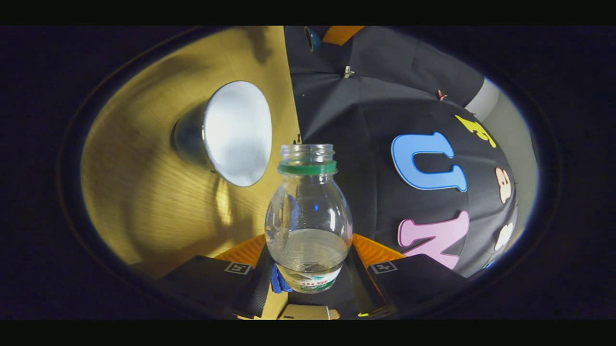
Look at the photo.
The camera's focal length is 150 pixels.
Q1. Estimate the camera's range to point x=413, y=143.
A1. 45 cm

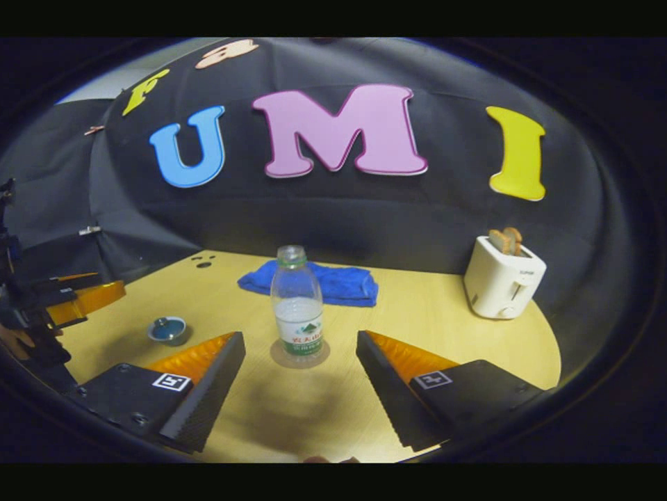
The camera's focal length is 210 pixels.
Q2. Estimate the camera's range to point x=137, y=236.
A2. 52 cm

